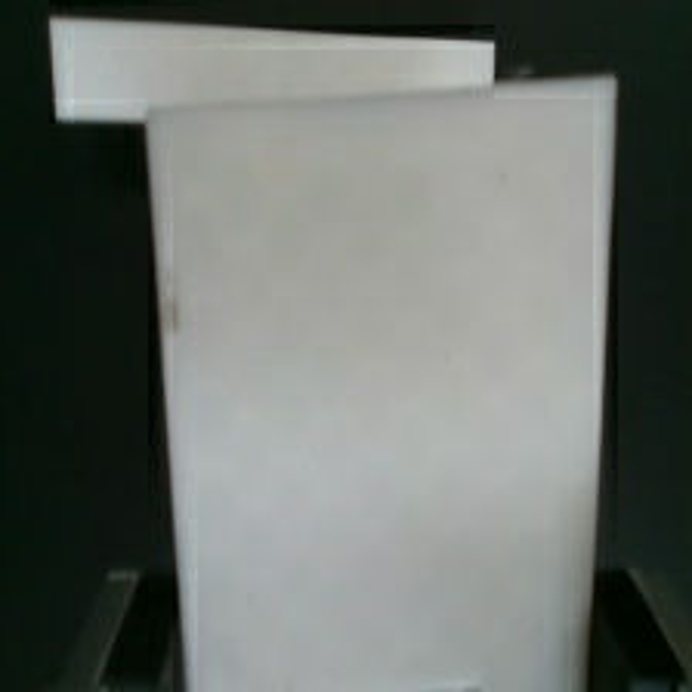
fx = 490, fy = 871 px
Estimate the distance from the camera to point (72, 446). Measure in metres.
Answer:
0.237
Give me the range from the camera to point (16, 322). Measure in metres.
Answer:
0.229
distance camera point (72, 325)
Measure in metres.
Answer:
0.230
what is distance of point (41, 665) to the camera
Measure in metres.
Answer:
0.251
Tell me how far into the scene point (26, 72) sits, measured from the camera. Measure in metres.
Answer:
0.215
